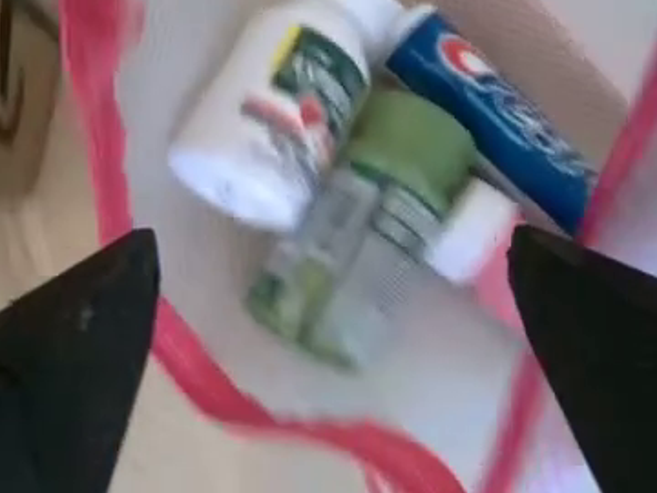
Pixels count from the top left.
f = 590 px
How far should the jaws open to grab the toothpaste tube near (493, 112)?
Roughly 0.026 metres.
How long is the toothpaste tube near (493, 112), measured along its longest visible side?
Roughly 0.095 metres.
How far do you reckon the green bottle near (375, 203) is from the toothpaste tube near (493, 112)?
Roughly 0.059 metres.
